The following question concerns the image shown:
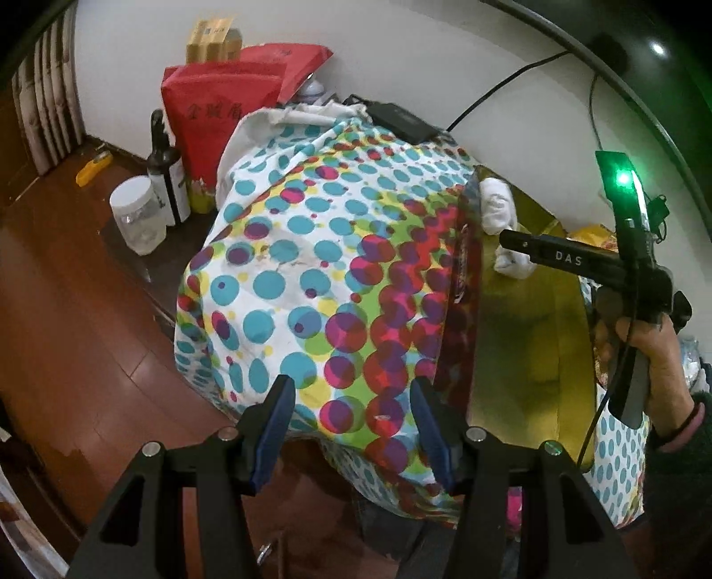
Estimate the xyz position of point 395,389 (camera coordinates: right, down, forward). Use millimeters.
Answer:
(32, 58, 184)

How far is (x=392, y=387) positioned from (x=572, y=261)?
16.2 centimetres

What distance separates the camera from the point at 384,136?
1.175ft

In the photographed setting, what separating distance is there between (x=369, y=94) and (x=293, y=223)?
409 millimetres

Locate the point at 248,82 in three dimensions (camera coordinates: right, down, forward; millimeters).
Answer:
(-131, -287, 242)

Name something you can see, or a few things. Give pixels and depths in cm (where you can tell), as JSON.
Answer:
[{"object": "tray", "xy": [534, 348], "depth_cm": 23.3}, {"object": "dark bottle", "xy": [167, 169], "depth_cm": 28.1}, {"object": "clear jar", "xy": [136, 214]}]

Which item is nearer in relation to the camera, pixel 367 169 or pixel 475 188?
pixel 475 188

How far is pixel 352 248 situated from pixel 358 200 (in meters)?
0.070

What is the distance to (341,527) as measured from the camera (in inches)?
24.22

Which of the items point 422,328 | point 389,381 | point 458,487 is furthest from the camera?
point 422,328

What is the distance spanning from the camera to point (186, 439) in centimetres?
61.9

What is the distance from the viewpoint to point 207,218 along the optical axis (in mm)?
396

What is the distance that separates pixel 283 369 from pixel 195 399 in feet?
2.280

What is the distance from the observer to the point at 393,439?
167 mm

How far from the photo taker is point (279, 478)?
2.150 feet

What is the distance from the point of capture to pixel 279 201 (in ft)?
0.803

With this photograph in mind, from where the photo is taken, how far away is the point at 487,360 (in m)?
0.214

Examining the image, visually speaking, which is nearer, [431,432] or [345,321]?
[431,432]
